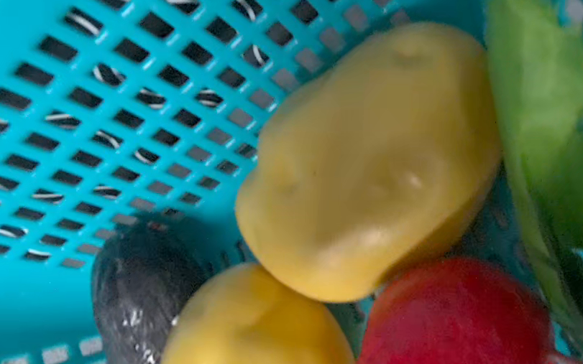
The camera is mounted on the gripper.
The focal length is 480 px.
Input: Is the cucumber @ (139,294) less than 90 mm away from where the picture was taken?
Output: no
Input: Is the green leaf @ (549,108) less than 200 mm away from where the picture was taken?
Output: yes
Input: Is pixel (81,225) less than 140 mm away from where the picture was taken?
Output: no
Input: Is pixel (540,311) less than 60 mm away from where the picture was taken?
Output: no
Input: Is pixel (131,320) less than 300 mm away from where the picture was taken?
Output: yes
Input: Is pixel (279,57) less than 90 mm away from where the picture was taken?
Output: no
